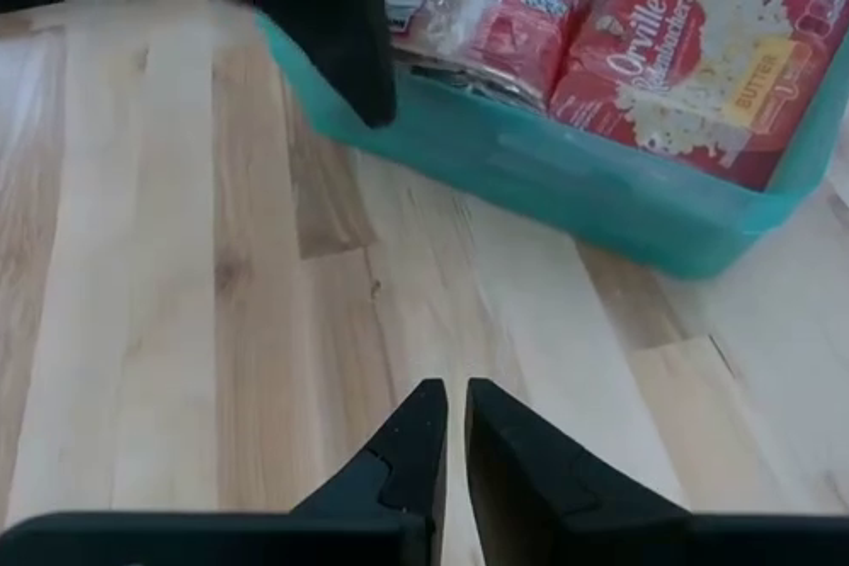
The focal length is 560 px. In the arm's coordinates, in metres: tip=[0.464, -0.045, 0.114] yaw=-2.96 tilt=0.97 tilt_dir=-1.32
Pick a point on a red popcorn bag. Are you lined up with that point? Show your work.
Red popcorn bag: pixel (695, 73)
Going straight down, the gripper lands at: (467, 539)
Error right in the image ≈ 0.106 m
Error up in the image ≈ 0.163 m
Image right, in the arm's axes = (cos(yaw), sin(yaw)) = (cos(-2.96), sin(-2.96)) = (-0.984, -0.181)
Image up, in the arm's axes = (-sin(yaw), cos(yaw)) = (0.181, -0.984)
Move = error right × image right + error up × image up = 0.106 × (-0.984, -0.181) + 0.163 × (0.181, -0.984) = (-0.075, -0.180) m
Target = tip + move = (0.464, -0.045) + (-0.075, -0.180) = (0.389, -0.225) m
Length of the move = √((-0.075)² + (-0.180)²) = 0.195 m
Lined up (within 0.02 m)? 0.195 ≥ 0.02, so no
